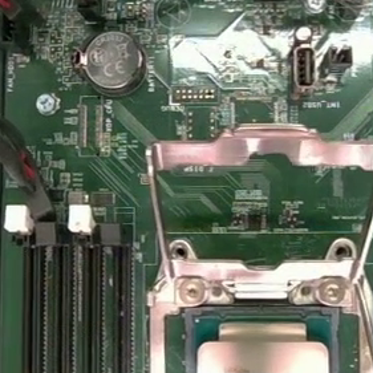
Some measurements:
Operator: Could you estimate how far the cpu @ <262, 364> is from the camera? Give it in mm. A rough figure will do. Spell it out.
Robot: One hundred sixty-nine millimetres.
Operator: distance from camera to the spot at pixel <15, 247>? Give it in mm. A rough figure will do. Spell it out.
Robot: One hundred eighty-five millimetres.
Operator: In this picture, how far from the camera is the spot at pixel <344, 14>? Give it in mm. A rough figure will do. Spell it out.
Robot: One hundred seventy-five millimetres.
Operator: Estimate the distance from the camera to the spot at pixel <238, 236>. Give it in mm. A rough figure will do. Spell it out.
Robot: One hundred eighty millimetres.
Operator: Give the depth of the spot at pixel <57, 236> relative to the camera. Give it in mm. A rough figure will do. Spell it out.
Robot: One hundred sixty-eight millimetres.
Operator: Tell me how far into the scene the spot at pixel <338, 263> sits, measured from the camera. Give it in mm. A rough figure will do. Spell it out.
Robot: One hundred seventy-three millimetres.
